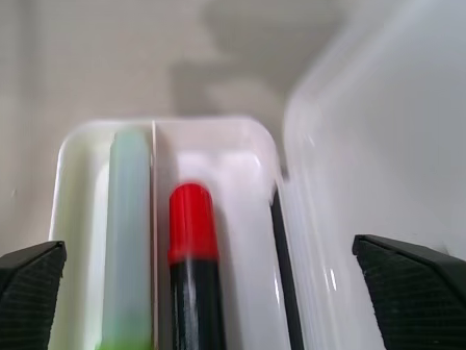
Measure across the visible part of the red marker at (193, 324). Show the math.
Real size ~ 1.9 cm
Edge pixels: (171, 326), (222, 323)
Size in the image = sqrt((222 - 171)**2 + (326 - 323)**2) = 51 px
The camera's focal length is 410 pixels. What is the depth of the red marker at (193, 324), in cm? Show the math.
Distance from the camera = focal length * real size / size in the image = 410 * 1.9 / 51 = 15.3 cm
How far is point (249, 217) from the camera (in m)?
0.18
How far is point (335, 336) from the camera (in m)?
0.16
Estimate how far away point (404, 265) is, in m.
0.08
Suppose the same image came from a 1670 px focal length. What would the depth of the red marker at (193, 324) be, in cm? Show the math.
Distance from the camera = focal length * real size / size in the image = 1670 * 1.9 / 51 = 62.2 cm
